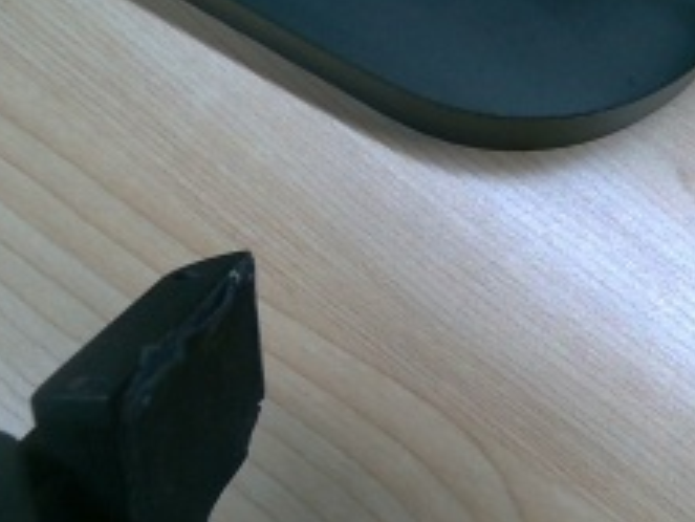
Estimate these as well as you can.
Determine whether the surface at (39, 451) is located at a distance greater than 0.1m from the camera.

no

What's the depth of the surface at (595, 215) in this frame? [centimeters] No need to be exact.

About 19cm.

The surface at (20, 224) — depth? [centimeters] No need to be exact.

The camera is 22cm from the surface at (20, 224).

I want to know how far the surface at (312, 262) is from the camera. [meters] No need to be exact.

The depth is 0.20m.

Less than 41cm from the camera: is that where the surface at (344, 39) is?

yes

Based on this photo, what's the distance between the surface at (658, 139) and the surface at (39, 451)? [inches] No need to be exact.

Somewhere around 7in.

